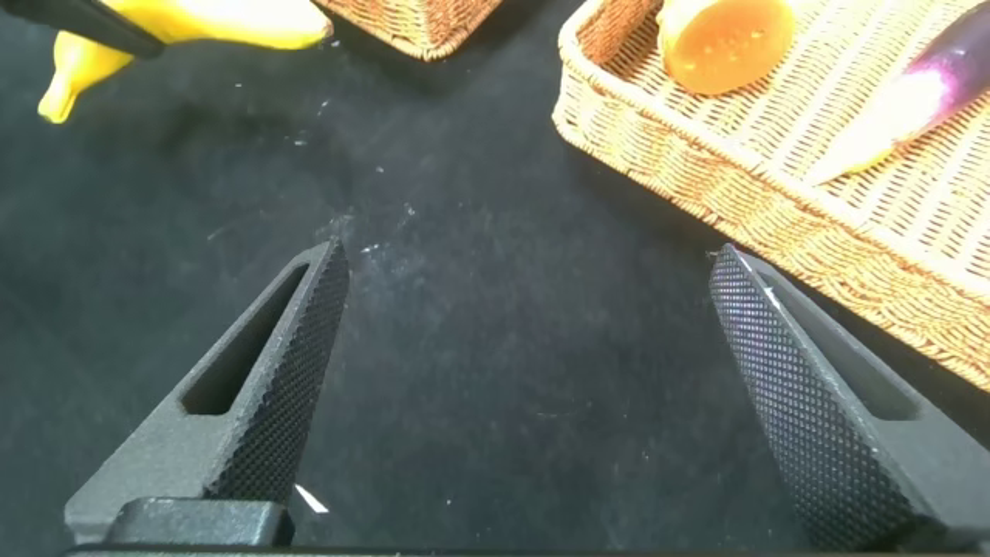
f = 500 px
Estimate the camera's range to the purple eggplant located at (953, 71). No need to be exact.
286 mm.

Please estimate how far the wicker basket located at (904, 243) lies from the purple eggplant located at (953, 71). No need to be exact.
140 mm.

